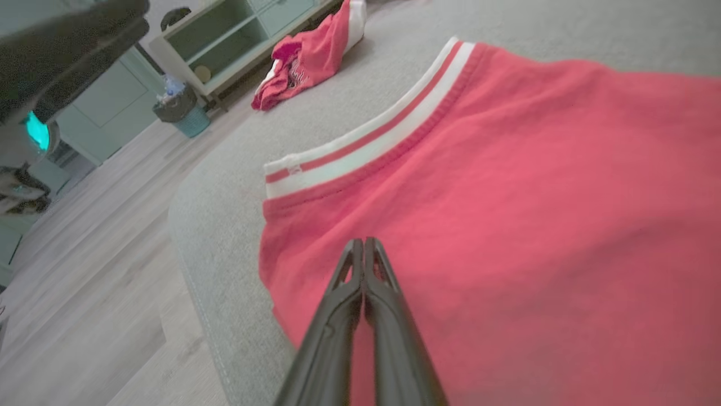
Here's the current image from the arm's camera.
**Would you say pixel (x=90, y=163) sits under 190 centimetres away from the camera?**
No.

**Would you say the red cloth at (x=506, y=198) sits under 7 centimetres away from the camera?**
No.

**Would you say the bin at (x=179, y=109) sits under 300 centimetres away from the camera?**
Yes.

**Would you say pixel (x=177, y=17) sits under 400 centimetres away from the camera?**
Yes.

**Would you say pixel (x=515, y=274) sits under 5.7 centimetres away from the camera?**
No.

